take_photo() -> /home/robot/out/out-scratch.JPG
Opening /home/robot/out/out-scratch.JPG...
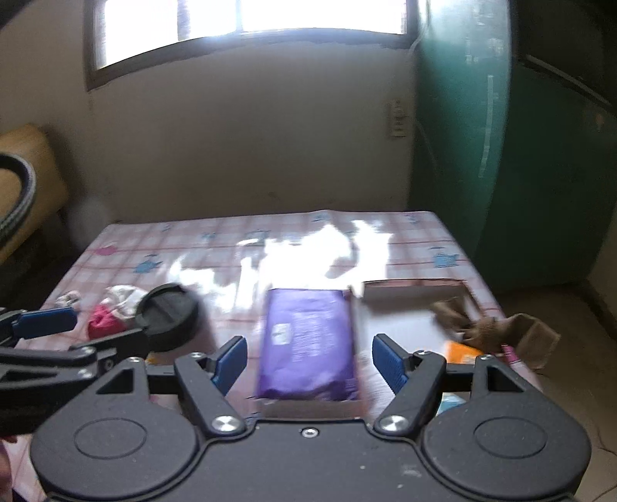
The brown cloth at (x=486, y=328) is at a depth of 0.30 m.
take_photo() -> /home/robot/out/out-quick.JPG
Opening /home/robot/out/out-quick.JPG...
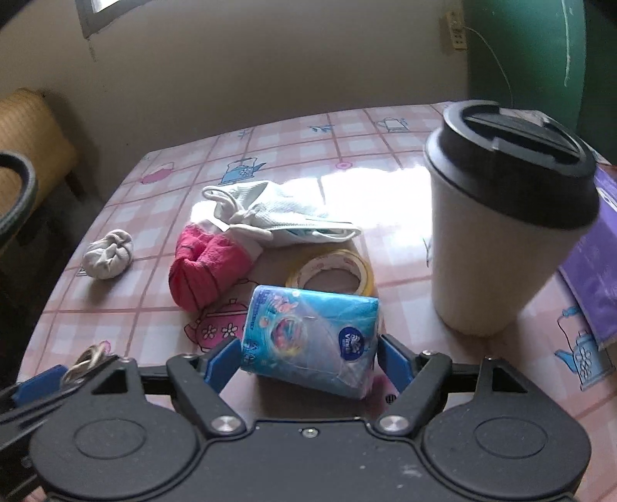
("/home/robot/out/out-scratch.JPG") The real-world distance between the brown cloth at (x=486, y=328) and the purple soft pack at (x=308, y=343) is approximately 0.21 m.
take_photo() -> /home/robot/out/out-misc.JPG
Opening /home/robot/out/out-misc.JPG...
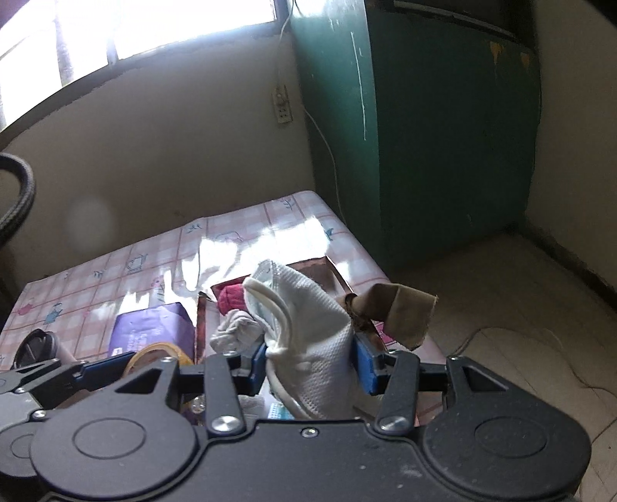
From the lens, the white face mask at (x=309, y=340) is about 0.12 m away.
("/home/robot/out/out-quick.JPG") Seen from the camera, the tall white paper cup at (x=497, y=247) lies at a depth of 0.09 m.
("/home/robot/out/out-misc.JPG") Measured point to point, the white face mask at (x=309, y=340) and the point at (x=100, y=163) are 1.22 m apart.
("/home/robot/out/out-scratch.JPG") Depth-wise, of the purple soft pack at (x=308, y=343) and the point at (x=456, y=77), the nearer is the purple soft pack at (x=308, y=343).
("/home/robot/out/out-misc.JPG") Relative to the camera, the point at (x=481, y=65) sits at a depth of 0.55 m.
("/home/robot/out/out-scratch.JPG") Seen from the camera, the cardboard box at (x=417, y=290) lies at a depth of 0.41 m.
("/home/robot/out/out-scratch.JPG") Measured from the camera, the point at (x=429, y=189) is 1.02 m away.
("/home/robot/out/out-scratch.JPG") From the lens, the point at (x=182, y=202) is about 1.18 m away.
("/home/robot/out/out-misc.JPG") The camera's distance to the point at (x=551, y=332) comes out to 0.68 m.
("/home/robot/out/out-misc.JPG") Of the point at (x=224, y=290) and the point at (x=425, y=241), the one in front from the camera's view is the point at (x=224, y=290).
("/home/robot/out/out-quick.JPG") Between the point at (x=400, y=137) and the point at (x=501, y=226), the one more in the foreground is the point at (x=501, y=226).
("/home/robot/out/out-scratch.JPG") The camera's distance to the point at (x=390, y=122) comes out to 1.00 m.
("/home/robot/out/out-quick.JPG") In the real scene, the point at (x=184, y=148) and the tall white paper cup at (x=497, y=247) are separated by 0.52 m, point to point.
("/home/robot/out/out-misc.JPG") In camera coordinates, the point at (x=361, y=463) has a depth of 0.05 m.
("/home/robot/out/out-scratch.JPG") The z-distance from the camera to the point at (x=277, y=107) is 0.99 m.
